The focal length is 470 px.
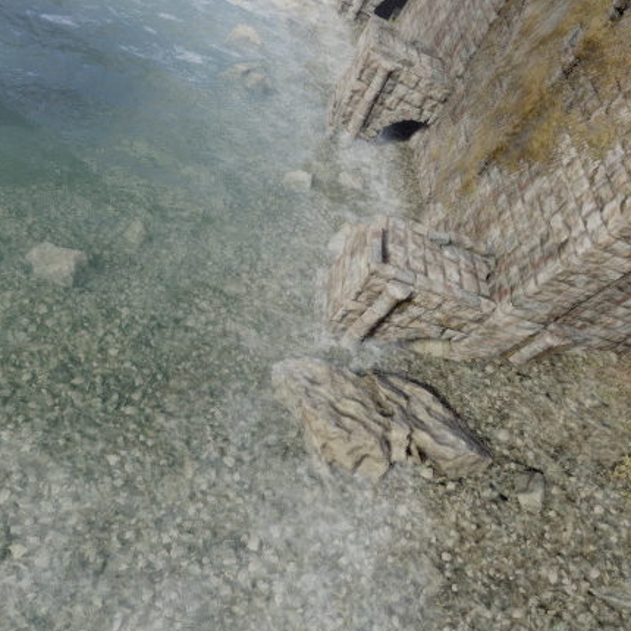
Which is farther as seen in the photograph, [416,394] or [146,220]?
[146,220]

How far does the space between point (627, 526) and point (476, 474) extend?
3.50 metres

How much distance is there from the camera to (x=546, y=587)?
9.37 metres

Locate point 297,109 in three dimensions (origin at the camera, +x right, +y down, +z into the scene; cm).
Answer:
(-67, -807, 1866)

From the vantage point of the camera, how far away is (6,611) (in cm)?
767

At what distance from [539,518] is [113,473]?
907 cm

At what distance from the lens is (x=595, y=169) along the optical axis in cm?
960

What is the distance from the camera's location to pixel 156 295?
39.6 ft

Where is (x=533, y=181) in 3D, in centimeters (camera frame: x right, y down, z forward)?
(534, -327, 1124)

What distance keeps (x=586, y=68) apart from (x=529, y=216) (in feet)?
11.3

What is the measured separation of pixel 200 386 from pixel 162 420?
1.12 meters

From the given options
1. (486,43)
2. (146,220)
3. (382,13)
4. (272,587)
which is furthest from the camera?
(382,13)

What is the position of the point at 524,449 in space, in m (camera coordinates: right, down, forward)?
(5.10, 3.27, 11.08)

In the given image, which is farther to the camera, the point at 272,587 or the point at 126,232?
the point at 126,232

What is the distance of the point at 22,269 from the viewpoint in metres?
11.5

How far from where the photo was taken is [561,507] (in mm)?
10315

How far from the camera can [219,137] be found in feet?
54.8

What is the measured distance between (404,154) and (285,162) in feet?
15.5

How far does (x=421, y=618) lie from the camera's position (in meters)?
8.82

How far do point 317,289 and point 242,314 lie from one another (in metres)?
2.33

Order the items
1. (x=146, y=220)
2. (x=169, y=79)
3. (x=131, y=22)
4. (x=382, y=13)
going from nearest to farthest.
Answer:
(x=146, y=220)
(x=169, y=79)
(x=131, y=22)
(x=382, y=13)

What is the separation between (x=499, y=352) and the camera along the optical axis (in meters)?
12.3

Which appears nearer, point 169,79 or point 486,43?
point 486,43
